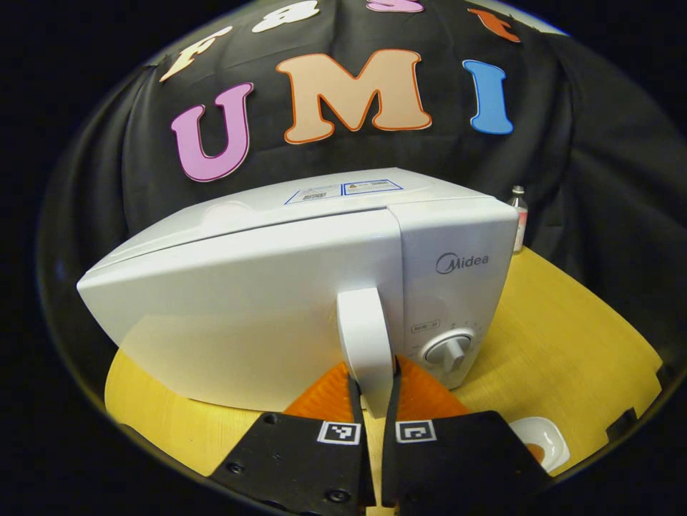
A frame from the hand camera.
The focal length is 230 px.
Find the distance between the spot at pixel x=354, y=286 and the camera. No need to be exact. Write numbers in words.
Answer: Eleven centimetres
Depth reading at the spot at pixel x=449, y=393? No need to be exact. Write numbers in words.
Answer: Eight centimetres
The spot at pixel x=354, y=286 and the spot at pixel x=192, y=331: distance? No need to be exact. Write numbers in words.
Answer: Twelve centimetres
Quick one: depth of the spot at pixel x=248, y=360? No need to be exact. Write numbers in words.
Answer: Fourteen centimetres
Range to the spot at pixel x=554, y=188? No need to be exact. Write numbers in words.
Answer: Forty-seven centimetres
What distance separates the spot at pixel x=192, y=331 from the camera? No need to be exact. Write numbers in words.
Answer: Thirteen centimetres
Judging by depth only, is the spot at pixel x=332, y=400 nearer to the viewer than the spot at pixel x=543, y=175? Reply YES or NO.
Answer: YES
